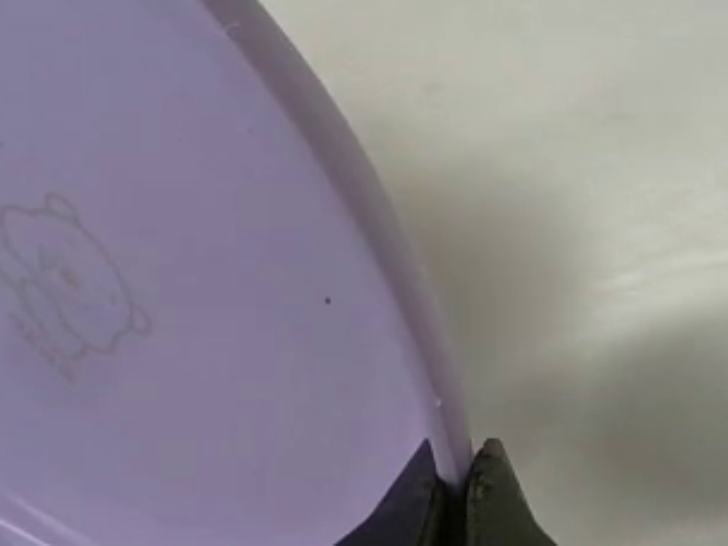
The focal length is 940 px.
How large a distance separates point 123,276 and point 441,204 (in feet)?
0.917

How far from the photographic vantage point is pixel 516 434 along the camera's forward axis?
413mm

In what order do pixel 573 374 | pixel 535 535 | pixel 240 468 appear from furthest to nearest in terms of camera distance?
pixel 573 374 > pixel 240 468 > pixel 535 535

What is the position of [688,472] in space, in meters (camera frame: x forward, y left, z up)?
(0.370, -0.134, -0.082)

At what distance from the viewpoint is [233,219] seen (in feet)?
0.535

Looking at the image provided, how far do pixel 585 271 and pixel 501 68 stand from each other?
0.106 m

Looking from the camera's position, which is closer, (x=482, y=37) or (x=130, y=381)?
(x=130, y=381)

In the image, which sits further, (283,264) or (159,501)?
(159,501)

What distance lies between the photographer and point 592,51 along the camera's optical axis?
418 mm

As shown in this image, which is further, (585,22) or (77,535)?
(585,22)

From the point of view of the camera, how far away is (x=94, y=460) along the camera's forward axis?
218mm

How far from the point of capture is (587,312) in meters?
0.403

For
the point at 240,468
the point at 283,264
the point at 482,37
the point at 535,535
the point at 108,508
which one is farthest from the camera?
the point at 482,37

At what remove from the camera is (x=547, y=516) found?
1.313 ft

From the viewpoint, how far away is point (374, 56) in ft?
1.578

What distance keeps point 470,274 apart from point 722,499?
0.499 feet

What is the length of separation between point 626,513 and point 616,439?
32 mm

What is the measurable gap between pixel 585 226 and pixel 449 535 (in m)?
0.326

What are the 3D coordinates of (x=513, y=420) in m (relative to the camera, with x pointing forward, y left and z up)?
(0.415, -0.067, -0.066)

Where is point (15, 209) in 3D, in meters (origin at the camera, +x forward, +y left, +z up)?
(0.190, 0.065, 0.011)

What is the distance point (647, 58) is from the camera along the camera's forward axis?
1.324ft

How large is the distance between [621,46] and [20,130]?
300 millimetres

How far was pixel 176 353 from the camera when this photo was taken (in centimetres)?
18.8
